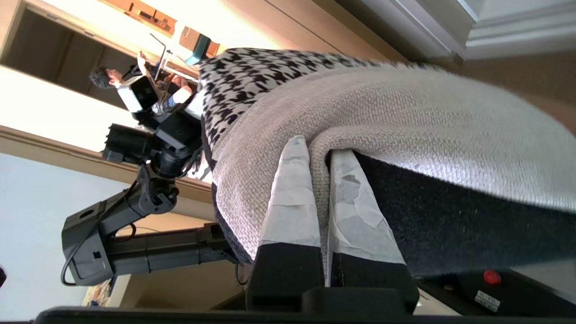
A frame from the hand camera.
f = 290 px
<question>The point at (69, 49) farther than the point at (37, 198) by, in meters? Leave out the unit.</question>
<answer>2.927</answer>
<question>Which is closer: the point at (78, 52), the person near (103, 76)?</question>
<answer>person near (103, 76)</answer>
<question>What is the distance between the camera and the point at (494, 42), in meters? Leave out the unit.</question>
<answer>0.864</answer>
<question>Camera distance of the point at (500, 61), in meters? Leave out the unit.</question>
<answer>0.873</answer>
